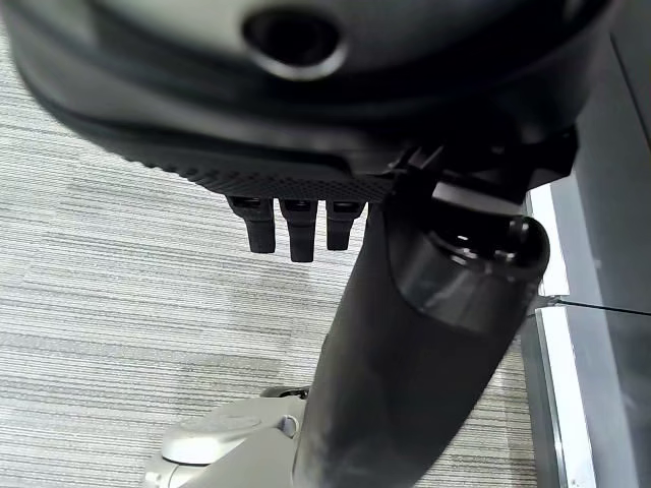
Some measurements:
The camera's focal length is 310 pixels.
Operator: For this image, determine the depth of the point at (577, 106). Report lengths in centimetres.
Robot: 5.7
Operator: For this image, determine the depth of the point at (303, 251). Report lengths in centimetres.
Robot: 19.2
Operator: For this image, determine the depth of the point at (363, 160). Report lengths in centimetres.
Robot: 6.5
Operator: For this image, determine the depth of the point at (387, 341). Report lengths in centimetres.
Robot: 8.0
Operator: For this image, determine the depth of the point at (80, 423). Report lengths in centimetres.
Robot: 49.6
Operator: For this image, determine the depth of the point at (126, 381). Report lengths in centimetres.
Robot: 52.0
